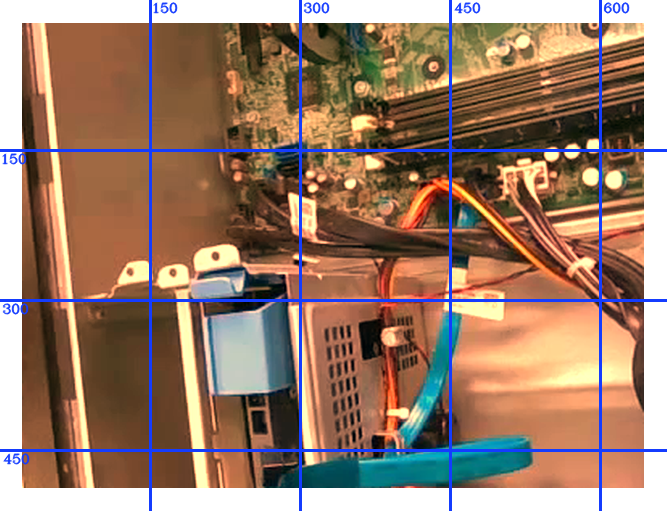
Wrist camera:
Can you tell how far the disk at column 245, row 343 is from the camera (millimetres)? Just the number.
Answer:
202
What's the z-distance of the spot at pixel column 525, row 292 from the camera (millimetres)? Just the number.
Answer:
319
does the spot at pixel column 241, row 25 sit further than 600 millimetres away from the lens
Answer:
no
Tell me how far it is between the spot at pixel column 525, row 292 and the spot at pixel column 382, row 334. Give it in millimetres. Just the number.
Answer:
94
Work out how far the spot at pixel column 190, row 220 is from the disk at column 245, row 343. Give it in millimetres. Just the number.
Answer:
133
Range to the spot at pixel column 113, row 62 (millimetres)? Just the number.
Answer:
273
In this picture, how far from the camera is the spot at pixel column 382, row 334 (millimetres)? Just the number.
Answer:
266
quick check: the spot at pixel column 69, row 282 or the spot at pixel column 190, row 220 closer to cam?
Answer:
spot at pixel column 69, row 282
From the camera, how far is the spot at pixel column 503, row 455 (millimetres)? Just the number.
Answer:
172
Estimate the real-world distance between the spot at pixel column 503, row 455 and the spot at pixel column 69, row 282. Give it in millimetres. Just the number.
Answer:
154
